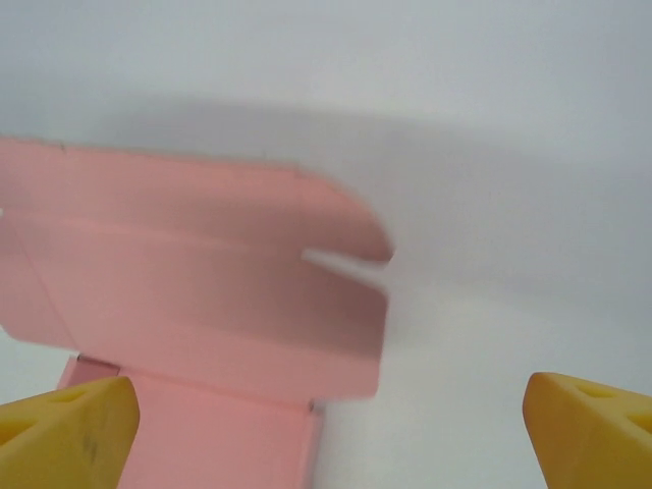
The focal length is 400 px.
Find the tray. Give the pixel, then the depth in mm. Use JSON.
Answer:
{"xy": [209, 439], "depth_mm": 245}

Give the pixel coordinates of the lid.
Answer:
(195,280)

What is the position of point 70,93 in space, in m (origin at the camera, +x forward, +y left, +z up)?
(0.377, 0.247, 0.144)

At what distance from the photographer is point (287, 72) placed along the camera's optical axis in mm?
349

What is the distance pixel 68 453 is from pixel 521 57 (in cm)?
37.5

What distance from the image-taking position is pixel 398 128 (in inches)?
12.25

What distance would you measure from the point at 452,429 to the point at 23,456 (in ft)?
0.716

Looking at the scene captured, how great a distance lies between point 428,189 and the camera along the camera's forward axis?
0.944 feet

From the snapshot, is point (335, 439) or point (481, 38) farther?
point (481, 38)

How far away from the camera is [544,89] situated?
0.307 meters

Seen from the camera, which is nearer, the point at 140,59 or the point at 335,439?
the point at 335,439

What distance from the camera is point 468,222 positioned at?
10.80 inches

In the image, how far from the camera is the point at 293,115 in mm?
330

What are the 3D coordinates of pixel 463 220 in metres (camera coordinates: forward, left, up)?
(0.275, -0.093, 0.016)

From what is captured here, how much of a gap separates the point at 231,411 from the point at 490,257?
0.194 meters

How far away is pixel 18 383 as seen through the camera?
0.276m

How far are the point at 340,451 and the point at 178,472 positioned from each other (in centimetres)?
10.0

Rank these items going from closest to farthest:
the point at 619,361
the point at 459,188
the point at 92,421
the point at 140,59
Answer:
the point at 92,421, the point at 619,361, the point at 459,188, the point at 140,59

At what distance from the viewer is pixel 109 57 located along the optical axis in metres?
0.389
